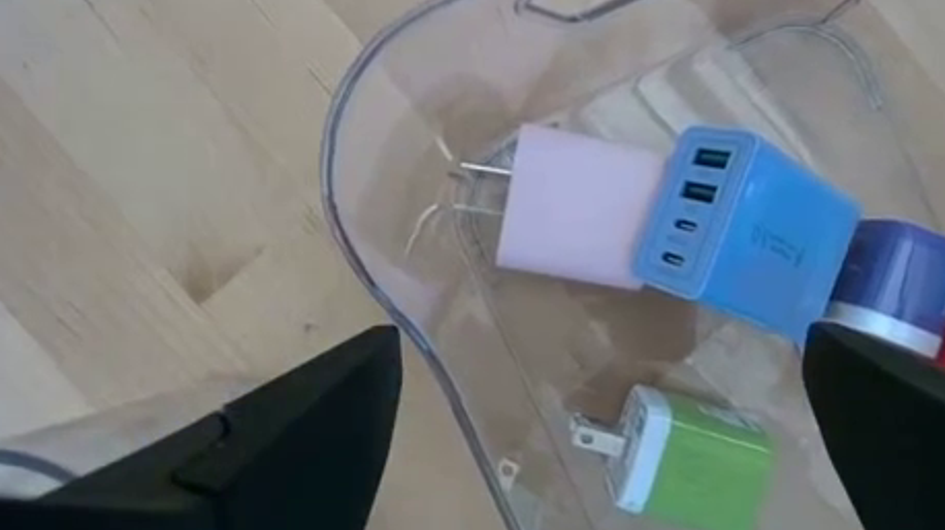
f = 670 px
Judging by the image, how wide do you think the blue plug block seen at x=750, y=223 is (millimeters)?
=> 58
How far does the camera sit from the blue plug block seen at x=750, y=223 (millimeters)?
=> 172
